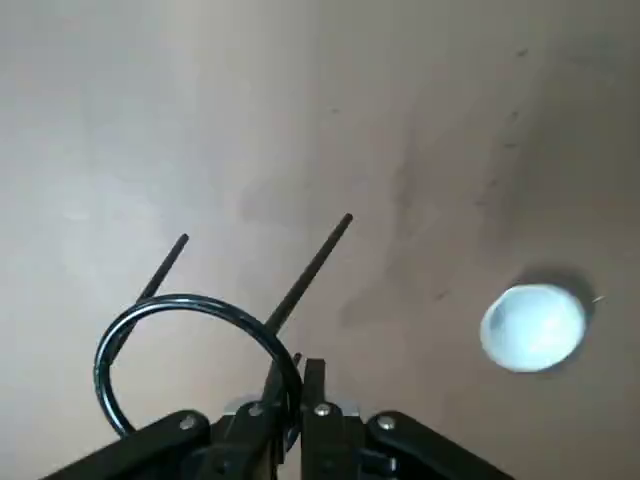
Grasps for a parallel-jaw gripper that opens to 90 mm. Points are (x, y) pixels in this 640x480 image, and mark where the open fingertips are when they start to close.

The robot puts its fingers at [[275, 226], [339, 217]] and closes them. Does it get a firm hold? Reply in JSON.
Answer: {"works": false, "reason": "misses"}

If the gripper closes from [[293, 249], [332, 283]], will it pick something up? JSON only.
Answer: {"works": true}

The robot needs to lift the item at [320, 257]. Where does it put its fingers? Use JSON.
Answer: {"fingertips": [[311, 295], [324, 231]]}

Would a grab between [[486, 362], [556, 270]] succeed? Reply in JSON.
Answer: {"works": true}

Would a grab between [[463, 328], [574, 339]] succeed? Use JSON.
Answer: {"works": true}

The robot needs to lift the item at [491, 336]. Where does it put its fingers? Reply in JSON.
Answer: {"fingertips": [[469, 349], [579, 283]]}

